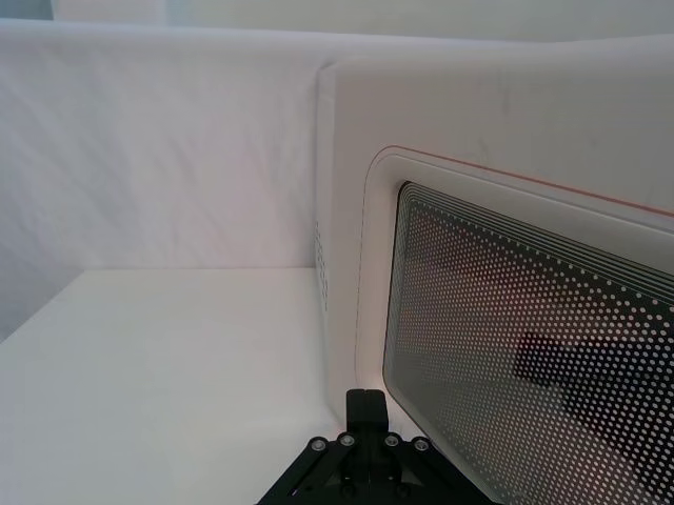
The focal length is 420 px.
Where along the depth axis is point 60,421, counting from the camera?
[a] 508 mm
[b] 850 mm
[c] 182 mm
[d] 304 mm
[d]
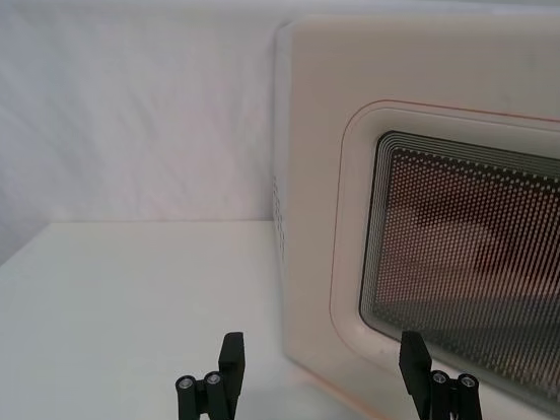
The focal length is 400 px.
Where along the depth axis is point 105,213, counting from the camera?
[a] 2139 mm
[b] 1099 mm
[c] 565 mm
[c]
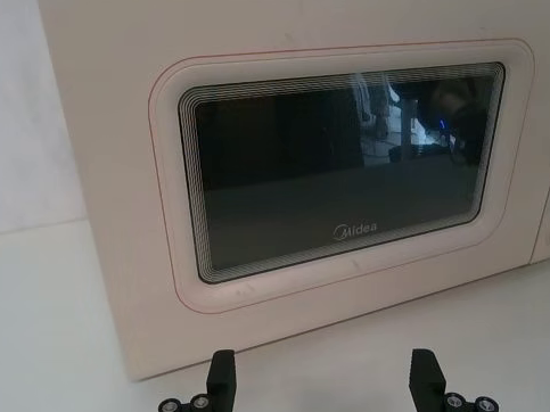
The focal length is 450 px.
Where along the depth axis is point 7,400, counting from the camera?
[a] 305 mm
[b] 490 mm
[a]
